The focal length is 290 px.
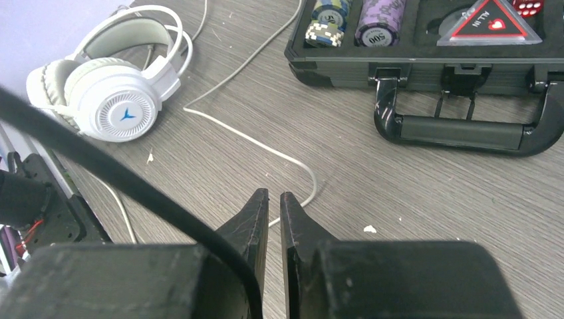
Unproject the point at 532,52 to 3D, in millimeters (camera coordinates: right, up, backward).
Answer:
(192, 84, -216)

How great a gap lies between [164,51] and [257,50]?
17.0 cm

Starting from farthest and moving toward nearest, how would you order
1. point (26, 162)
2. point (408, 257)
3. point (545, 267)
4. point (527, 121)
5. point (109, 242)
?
point (26, 162) > point (109, 242) > point (527, 121) > point (545, 267) > point (408, 257)

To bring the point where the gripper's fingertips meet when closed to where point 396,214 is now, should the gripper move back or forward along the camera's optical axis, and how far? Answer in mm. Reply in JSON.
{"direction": "forward", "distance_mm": 101}

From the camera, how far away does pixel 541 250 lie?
209 mm

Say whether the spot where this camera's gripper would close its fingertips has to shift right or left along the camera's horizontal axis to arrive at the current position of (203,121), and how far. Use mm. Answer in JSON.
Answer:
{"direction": "left", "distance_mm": 93}

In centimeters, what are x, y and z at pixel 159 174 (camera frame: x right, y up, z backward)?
(-14.7, -1.4, -35.5)

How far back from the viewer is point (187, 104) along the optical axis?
1.222 feet

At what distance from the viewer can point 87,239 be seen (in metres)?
0.348

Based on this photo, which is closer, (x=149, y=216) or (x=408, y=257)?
(x=408, y=257)

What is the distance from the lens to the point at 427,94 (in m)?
0.283

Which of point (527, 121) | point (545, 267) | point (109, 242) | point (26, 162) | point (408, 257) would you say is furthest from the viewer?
point (26, 162)

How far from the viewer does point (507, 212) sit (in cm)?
22.4

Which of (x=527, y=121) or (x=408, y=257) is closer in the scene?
(x=408, y=257)

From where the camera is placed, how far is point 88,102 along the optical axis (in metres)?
0.310

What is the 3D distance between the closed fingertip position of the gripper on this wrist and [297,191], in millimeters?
141

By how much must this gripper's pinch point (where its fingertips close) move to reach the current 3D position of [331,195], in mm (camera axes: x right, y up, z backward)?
(54, -13, -126)

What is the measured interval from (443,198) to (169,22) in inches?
18.95

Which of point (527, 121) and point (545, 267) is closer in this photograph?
point (545, 267)

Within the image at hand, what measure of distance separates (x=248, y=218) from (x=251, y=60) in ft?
1.048

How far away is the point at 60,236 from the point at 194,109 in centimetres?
22.8

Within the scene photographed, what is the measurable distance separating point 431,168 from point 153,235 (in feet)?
0.969

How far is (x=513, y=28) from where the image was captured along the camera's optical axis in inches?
9.02

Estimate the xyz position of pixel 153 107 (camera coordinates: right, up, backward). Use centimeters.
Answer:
(-15.7, 6.9, -36.0)

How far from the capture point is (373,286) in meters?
0.031

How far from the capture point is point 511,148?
0.226m

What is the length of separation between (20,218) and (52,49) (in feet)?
1.262
